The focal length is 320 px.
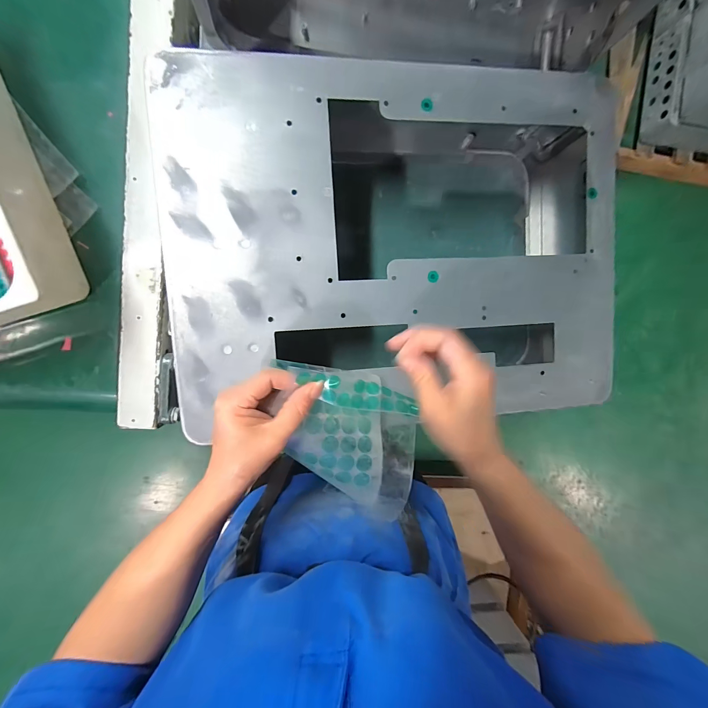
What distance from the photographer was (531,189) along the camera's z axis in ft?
1.495

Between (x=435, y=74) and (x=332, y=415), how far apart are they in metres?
0.330

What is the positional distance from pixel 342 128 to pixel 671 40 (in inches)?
59.42

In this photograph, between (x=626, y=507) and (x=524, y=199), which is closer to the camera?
(x=524, y=199)

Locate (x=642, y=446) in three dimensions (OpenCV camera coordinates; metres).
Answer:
(1.224, 0.394, 1.373)

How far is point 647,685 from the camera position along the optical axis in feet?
0.679

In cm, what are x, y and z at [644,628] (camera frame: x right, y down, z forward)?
(20.3, 19.2, 22.6)

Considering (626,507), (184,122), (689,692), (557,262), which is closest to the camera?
(689,692)

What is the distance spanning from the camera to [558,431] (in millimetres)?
1525

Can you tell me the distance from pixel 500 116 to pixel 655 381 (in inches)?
61.02

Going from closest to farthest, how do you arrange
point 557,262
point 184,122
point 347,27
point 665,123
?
point 184,122, point 557,262, point 347,27, point 665,123

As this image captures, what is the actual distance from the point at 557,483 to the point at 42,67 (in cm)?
179.8

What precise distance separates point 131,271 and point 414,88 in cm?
37.3

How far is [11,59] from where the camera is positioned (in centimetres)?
36.7

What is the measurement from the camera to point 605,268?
0.346 m

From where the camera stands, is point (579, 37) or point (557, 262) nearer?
point (557, 262)

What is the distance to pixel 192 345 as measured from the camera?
0.295 m

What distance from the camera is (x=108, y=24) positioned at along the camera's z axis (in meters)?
0.372

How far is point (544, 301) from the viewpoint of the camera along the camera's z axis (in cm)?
34.7

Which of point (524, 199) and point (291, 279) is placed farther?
point (524, 199)

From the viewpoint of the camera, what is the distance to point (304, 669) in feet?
0.603

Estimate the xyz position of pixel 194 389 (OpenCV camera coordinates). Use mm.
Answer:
(-146, 33, 297)

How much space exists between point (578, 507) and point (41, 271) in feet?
5.923
